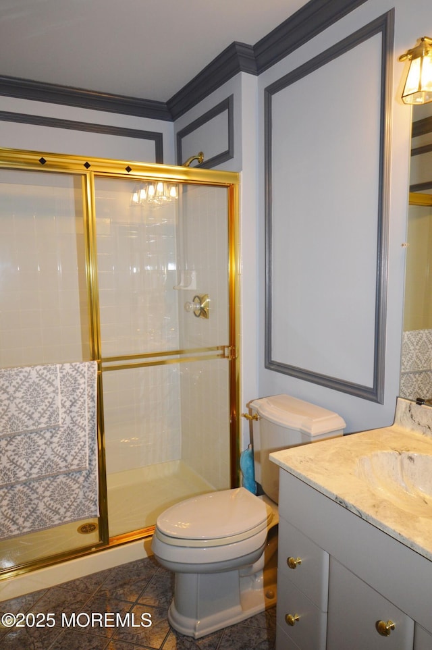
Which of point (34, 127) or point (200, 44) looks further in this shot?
point (34, 127)

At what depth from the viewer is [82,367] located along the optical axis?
193 centimetres

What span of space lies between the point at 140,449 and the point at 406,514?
6.96 feet

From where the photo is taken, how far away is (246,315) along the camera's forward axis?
2.38m

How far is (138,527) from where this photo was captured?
2273 mm

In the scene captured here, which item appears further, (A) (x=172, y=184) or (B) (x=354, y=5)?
(A) (x=172, y=184)

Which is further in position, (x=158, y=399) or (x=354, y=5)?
(x=158, y=399)

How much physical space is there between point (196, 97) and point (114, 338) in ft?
4.99

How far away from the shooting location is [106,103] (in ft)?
8.86

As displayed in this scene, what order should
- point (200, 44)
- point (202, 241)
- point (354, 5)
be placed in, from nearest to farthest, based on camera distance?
point (354, 5)
point (200, 44)
point (202, 241)

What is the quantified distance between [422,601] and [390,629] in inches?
5.4

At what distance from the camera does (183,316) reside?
2.73 meters

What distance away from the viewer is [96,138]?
2.74 meters

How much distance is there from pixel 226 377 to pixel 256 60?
1.65 metres

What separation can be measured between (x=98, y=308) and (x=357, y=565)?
1.45 meters

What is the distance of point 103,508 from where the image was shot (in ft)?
6.82

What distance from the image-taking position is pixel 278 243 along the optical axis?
86.5 inches

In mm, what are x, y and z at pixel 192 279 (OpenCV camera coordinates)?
(-138, -269, 2594)

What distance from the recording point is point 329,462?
129 centimetres

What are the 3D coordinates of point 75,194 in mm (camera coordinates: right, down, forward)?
(-666, -623, 2076)

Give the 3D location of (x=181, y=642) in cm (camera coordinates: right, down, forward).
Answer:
(-13, 123, 169)

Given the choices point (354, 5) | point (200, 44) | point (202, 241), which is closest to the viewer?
point (354, 5)

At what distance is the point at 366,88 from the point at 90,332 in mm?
1510
